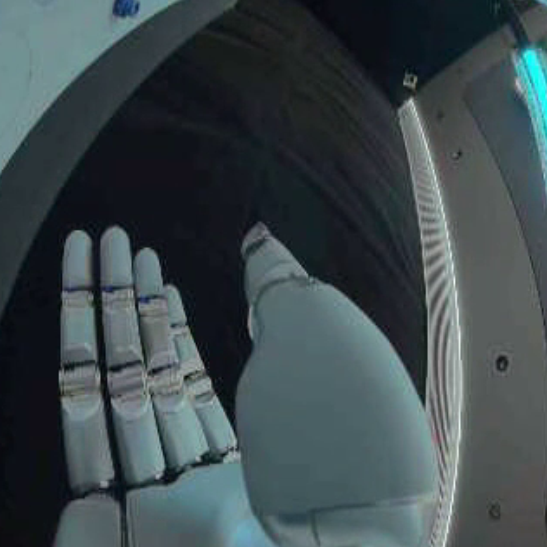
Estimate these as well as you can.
nearest to cam (pixel column 198, row 146|pixel column 350, row 132): pixel column 198, row 146
further back: pixel column 407, row 122 or pixel column 423, row 338: pixel column 407, row 122
nearest to cam (pixel column 421, row 291|pixel column 258, row 187): pixel column 258, row 187
distance camera to pixel column 371, row 263 (centimeters): 101.8
3D dist pixel column 371, row 263 to pixel column 421, row 291 (centimeters): 52.6
